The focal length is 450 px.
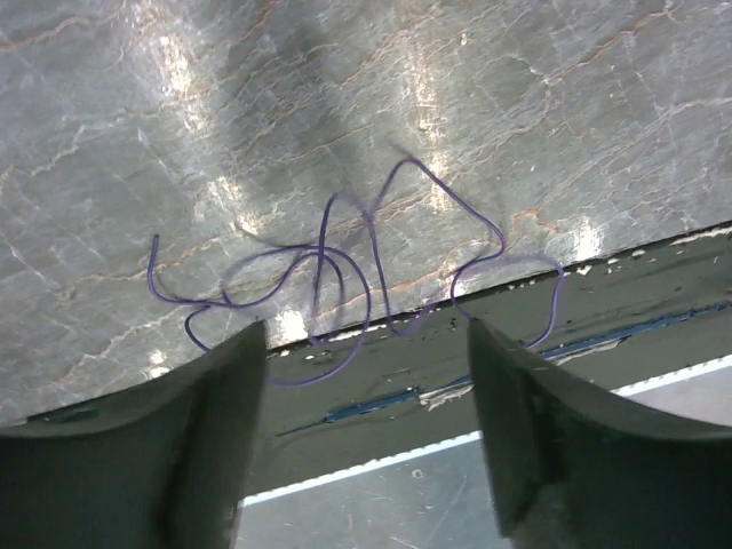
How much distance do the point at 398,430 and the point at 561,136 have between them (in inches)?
7.83

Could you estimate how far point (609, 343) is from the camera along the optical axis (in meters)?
0.280

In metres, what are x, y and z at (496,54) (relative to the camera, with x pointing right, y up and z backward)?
(0.049, 0.087, -0.175)

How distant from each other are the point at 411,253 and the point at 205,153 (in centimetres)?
10.3

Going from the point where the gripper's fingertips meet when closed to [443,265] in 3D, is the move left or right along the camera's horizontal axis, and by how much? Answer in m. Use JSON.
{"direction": "right", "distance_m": 0.038}

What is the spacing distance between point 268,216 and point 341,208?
0.032 m

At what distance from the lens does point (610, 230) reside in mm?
235

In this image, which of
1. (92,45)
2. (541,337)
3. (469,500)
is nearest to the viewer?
(92,45)

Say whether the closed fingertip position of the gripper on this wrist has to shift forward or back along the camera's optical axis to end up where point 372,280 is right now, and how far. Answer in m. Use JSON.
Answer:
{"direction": "forward", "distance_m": 0.077}

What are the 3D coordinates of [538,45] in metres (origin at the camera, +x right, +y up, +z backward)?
(0.065, 0.091, -0.176)

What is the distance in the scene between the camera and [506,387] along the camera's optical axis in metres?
0.109

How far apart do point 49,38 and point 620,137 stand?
0.230 meters

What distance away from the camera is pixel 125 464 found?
6.5 cm

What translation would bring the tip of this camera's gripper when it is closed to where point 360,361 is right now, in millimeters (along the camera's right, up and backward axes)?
(-5, -30, -105)

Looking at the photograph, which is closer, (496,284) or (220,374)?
(220,374)

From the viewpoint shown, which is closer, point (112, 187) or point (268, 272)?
point (112, 187)

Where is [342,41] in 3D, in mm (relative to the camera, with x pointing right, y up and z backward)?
(-11, 86, -164)

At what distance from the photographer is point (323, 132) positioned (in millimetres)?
181

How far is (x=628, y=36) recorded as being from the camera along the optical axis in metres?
0.180

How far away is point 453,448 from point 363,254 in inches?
6.90

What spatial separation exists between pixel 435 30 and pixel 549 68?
52 millimetres

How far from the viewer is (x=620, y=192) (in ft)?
0.729

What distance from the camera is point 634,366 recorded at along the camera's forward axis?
297 millimetres

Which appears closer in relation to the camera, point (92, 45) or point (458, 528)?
point (92, 45)

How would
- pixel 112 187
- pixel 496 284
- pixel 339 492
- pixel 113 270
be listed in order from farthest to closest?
pixel 339 492 → pixel 496 284 → pixel 113 270 → pixel 112 187

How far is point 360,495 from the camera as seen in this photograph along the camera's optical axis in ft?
1.075

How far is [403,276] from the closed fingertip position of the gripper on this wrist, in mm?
83
